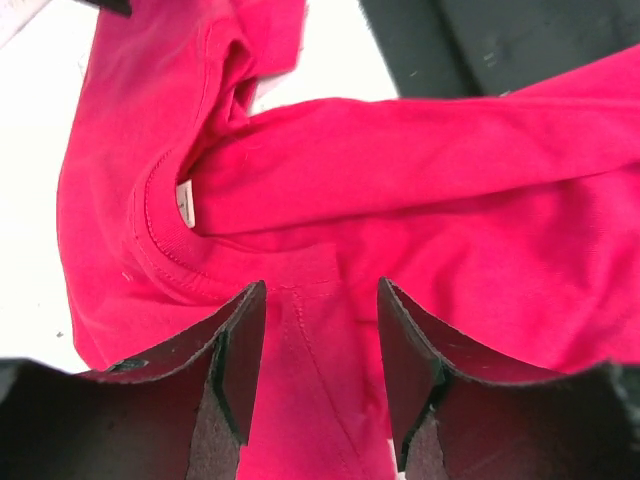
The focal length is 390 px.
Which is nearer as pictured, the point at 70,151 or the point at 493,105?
the point at 493,105

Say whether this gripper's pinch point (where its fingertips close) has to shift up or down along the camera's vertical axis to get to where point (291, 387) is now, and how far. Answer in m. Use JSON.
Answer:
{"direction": "down", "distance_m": 0.045}

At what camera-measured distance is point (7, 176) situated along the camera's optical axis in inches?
13.55

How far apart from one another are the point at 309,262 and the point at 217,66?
11.4 centimetres

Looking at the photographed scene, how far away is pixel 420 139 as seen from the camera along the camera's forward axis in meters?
0.18

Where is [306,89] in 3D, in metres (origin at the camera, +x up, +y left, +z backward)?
(0.087, 0.011, -0.223)

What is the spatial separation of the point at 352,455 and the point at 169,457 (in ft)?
0.41

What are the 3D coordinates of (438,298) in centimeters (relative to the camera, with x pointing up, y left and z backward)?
(-2.5, -5.0, -17.4)

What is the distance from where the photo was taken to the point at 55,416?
0.128ft

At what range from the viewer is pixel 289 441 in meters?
0.17

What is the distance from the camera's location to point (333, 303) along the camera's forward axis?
0.574 feet

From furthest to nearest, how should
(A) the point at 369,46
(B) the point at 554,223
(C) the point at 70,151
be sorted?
(C) the point at 70,151 → (A) the point at 369,46 → (B) the point at 554,223

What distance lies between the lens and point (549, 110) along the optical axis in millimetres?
160

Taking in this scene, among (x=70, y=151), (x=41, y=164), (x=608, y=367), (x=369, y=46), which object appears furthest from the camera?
(x=41, y=164)

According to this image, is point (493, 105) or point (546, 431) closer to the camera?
point (546, 431)

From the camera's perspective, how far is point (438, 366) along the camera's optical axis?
0.237 ft

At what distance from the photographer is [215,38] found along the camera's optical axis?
0.20 m

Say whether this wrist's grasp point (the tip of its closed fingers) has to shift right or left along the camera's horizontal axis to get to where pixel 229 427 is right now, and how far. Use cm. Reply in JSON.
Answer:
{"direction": "left", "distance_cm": 2.1}

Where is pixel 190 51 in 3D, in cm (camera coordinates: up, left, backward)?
(10.5, 7.5, -21.6)

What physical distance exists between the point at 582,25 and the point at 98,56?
28.4 cm

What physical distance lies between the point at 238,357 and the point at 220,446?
22 millimetres

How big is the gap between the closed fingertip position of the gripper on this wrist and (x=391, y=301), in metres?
0.04

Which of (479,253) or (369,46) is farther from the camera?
(369,46)

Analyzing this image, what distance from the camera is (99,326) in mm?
213

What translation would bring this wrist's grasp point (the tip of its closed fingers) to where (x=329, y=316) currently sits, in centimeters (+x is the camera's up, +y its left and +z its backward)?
(-1.5, -0.3, -2.4)

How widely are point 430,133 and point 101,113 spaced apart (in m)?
0.20

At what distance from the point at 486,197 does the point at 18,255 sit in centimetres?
37.0
